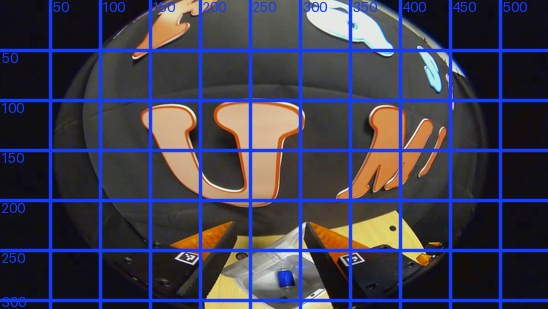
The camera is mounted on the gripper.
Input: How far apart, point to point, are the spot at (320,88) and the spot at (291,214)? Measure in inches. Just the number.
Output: 15.3
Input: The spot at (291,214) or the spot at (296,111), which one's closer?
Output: spot at (296,111)
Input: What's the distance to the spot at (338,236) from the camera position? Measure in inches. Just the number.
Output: 3.9
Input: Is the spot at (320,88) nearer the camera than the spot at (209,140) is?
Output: yes
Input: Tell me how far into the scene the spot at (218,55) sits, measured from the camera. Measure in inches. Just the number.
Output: 7.1
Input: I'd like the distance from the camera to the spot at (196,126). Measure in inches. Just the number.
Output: 9.4
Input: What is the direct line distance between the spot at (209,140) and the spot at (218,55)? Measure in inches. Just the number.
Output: 7.2
